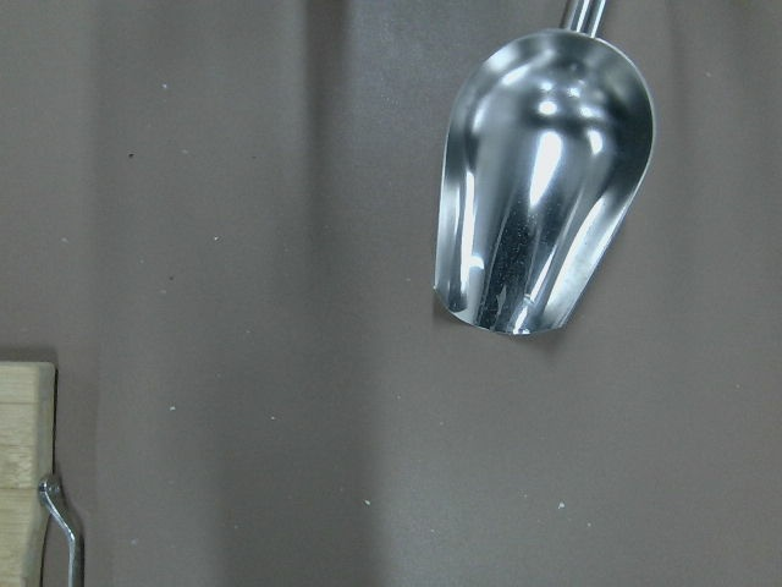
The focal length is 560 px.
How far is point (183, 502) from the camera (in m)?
0.310
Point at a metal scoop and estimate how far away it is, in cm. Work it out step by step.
Position in the image: (544, 182)
Edge pixels: (517, 334), (568, 27)
Size in the image = √((568 − 517)² + (334 − 27)²) = 311 px
Actual size ≈ 14.9 cm
Distance from the camera = focal length × actual size / size in the image = 560 × 14.9 / 311 = 26.8 cm
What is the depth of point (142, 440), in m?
0.312
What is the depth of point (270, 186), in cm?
31.5
